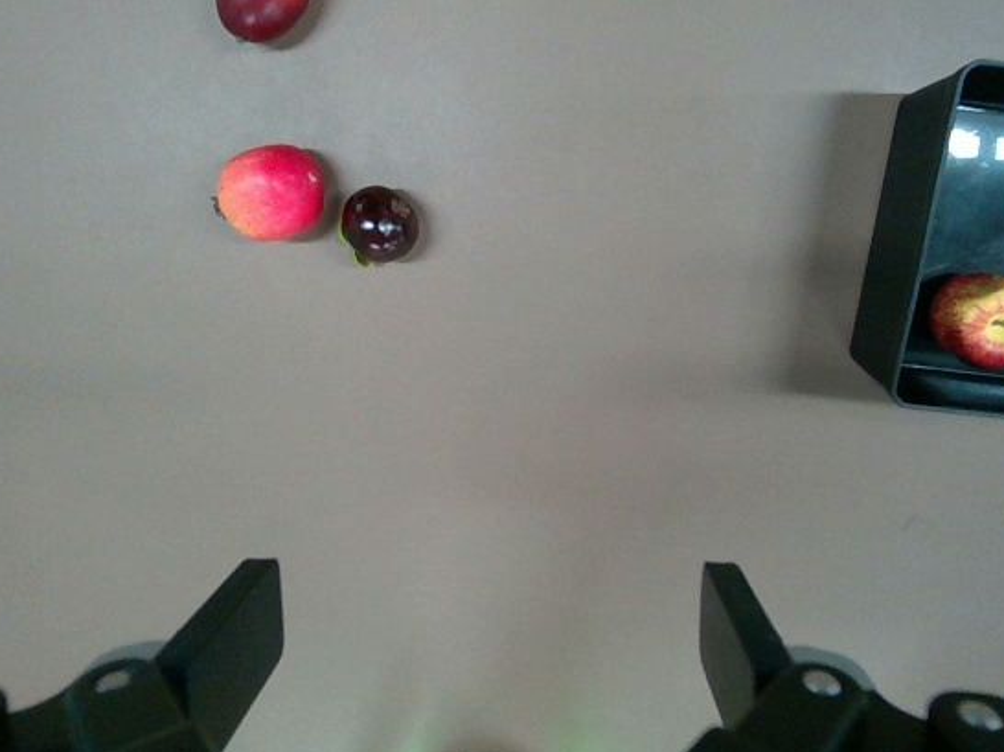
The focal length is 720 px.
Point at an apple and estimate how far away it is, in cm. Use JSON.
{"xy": [984, 317], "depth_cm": 53.8}
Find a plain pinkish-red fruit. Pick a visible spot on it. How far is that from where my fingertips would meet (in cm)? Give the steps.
Where the fingertips would meet: pixel (490, 598), depth ≈ 16.4 cm
Plain pinkish-red fruit: pixel (269, 197), depth ≈ 53.6 cm
Ahead = object depth - fingertip depth = 53.6 - 16.4 = 37.2 cm
Right of the fingertips ≈ -19.0 cm
Down from the fingertips ≈ -16.2 cm
Total distance = sqrt(ahead^2 + right^2 + down^2) = sqrt(37.2^2 + (-19.0)^2 + (-16.2)^2) = 44.8 cm
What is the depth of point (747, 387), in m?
0.62
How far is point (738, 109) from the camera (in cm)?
57.4
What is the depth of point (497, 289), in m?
0.61
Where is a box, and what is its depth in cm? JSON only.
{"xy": [1001, 170], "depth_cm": 57.6}
